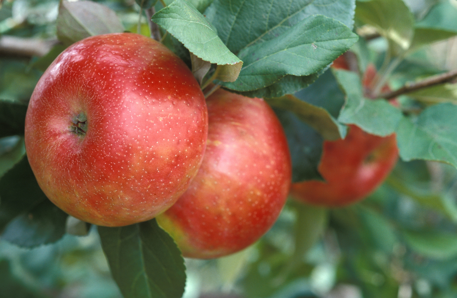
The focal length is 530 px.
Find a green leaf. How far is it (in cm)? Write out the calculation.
Location: (293, 53)
Endpoints: (223, 84), (349, 29)
Size in the image = √((349 - 223)² + (84 - 29)²) = 137 px
Physical size ≈ 5.8 cm
Depth = focal length · physical size / size in the image = 530 · 5.8 / 137 = 22.4 cm
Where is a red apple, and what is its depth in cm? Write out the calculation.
Location: (115, 129)
Endpoints: (93, 222), (139, 35)
Size in the image = √((139 - 93)² + (222 - 35)²) = 193 px
Physical size ≈ 7.8 cm
Depth = focal length · physical size / size in the image = 530 · 7.8 / 193 = 21.4 cm
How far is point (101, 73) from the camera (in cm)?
21.1
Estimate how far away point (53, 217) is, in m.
0.277
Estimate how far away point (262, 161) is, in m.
0.260
